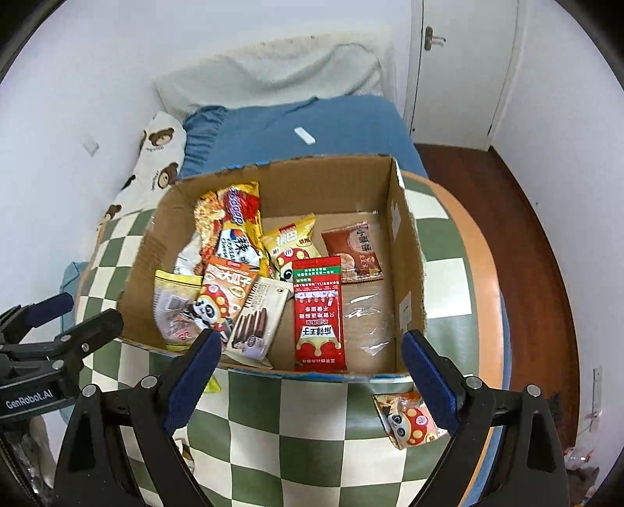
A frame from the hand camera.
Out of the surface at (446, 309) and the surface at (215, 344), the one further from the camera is the surface at (446, 309).
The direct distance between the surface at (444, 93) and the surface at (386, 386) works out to 183.9 cm.
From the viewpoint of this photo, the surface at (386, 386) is 23.9 cm away.
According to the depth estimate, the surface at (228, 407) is 26.4 cm from the camera.
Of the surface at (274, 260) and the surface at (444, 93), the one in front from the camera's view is the surface at (274, 260).
